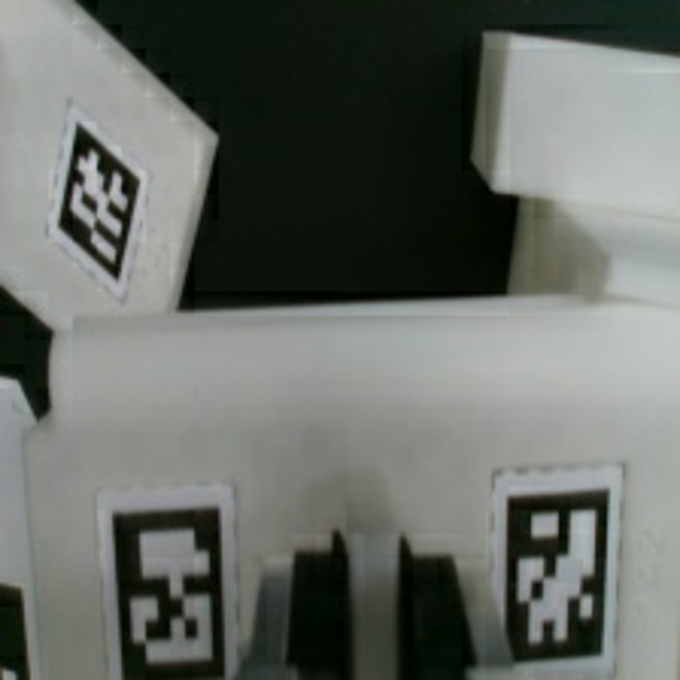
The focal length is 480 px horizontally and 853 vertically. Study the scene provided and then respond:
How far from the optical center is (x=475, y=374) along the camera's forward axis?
0.253 feet

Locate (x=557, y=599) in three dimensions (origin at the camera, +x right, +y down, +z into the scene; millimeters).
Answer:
(36, 25, 82)

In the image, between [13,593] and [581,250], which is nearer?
[581,250]

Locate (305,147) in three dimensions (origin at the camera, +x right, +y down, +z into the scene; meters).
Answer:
(-0.012, -0.032, 0.145)

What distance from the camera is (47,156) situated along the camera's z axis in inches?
5.50

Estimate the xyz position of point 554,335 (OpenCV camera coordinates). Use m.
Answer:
(0.033, 0.000, 0.076)

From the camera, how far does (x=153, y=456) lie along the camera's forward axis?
3.10 inches

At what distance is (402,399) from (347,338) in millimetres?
10

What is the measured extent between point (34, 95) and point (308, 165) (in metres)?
0.078

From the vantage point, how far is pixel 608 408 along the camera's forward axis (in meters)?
0.077

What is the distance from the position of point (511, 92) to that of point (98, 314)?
12.3 cm

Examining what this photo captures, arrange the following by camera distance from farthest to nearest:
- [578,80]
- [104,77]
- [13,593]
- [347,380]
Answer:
[13,593], [104,77], [578,80], [347,380]

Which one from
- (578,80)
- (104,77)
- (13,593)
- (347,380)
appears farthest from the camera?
(13,593)

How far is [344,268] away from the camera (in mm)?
152

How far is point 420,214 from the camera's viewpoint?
5.77 inches

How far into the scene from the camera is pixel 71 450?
7.9cm

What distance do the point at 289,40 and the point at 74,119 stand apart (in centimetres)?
6.3

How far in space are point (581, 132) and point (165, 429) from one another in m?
0.096

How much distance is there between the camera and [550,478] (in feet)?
0.259

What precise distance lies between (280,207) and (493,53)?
6.6 centimetres

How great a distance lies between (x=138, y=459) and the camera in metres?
0.079

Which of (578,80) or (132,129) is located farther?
(132,129)

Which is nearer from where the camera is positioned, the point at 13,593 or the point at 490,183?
the point at 490,183
